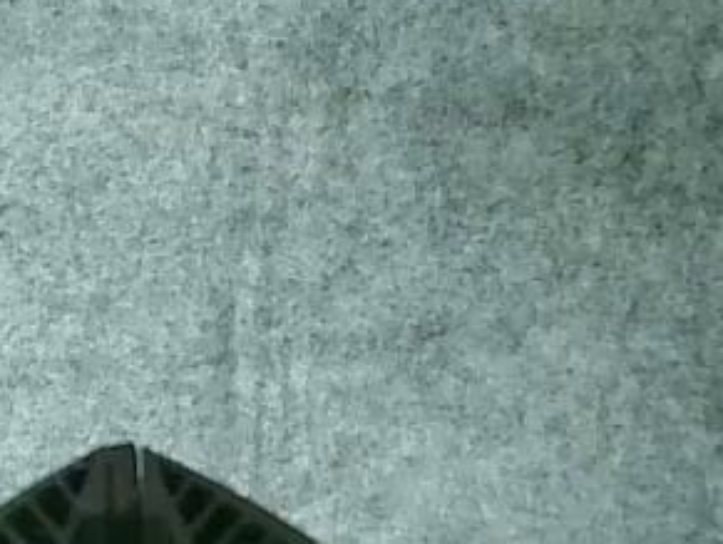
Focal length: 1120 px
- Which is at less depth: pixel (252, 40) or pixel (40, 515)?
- pixel (40, 515)
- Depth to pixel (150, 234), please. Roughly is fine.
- 23 cm
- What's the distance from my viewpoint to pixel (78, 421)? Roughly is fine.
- 24 cm
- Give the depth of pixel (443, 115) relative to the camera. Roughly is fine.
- 23 cm
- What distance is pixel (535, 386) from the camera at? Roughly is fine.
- 24 cm
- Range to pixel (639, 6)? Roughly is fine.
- 23 cm
